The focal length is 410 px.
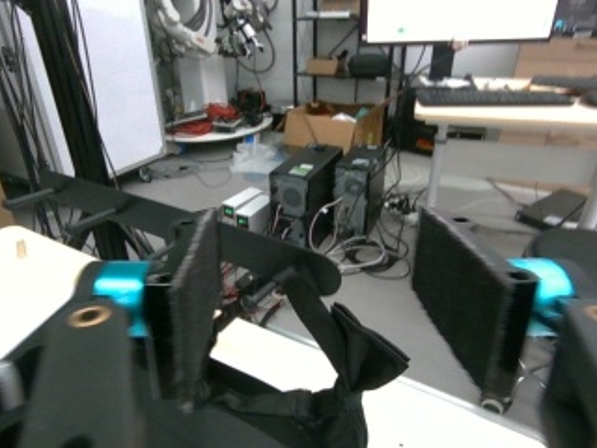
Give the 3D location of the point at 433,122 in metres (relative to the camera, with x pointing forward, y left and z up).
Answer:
(1.213, -0.395, 0.299)

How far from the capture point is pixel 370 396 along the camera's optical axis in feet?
1.193

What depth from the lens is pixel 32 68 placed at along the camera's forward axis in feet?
5.119

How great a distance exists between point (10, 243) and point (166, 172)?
2.035 m

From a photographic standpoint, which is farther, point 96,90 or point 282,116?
point 282,116

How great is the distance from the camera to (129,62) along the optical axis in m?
2.158

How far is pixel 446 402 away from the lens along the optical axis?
0.369m

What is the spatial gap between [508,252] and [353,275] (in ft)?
2.258

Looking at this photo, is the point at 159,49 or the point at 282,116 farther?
the point at 282,116

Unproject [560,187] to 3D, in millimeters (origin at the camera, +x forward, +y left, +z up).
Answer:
(2248, -1404, 196)

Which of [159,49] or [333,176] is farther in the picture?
[159,49]

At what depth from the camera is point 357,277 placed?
160.5 cm

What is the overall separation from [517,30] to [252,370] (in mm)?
1474

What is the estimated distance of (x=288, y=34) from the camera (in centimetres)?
313.1

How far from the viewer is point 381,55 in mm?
2633

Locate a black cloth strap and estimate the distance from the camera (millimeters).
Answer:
(347, 359), 219 millimeters

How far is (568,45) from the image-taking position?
76.30 inches

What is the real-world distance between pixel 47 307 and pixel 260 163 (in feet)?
7.330
